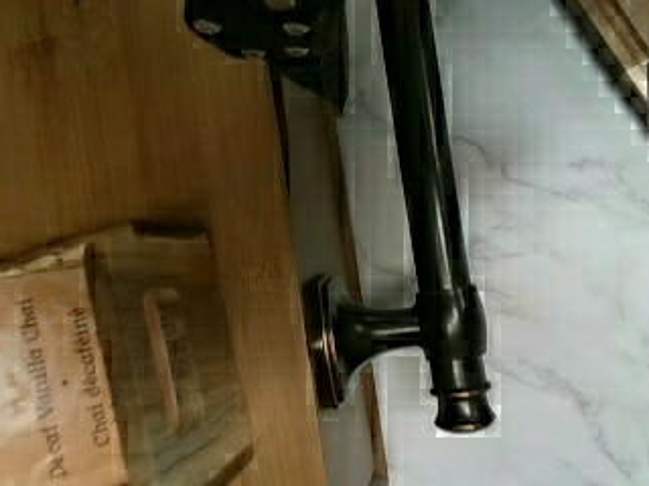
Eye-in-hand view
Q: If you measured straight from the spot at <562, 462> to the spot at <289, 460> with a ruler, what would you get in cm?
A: 17.1
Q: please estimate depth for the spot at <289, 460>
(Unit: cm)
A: 21.0
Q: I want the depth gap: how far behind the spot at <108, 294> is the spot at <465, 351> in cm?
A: 8.2
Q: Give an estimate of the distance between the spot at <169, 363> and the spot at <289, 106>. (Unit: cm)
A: 10.7
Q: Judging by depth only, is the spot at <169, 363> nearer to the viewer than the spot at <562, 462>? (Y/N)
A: Y
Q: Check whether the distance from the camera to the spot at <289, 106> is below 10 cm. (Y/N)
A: N
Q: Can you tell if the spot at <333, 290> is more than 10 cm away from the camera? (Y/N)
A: Y
